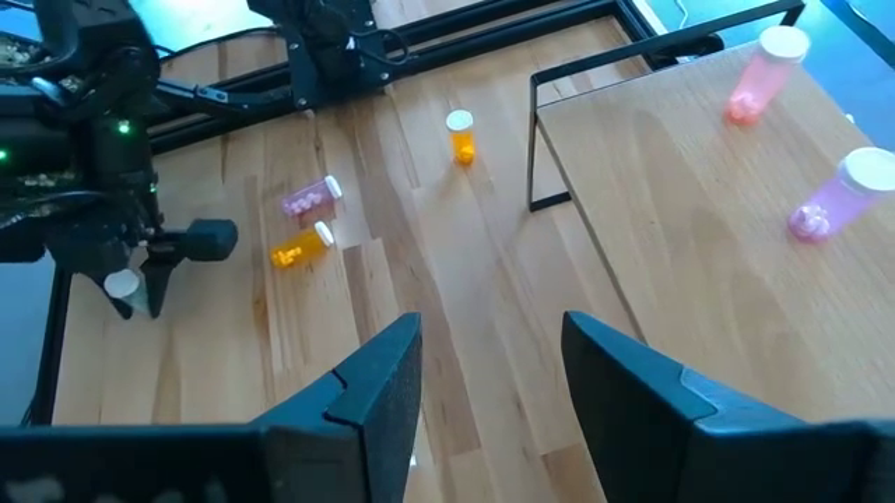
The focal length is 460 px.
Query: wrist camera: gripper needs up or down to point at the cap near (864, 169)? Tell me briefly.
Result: The answer is up.
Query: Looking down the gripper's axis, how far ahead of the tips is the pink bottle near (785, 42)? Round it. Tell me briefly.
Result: 20 cm or so.
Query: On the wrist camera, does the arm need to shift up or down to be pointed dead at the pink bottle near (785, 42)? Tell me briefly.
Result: Direction: up.
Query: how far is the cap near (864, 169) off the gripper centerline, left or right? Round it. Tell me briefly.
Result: 20 cm to the right or so.
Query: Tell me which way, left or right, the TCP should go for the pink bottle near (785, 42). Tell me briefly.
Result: Looks like right.
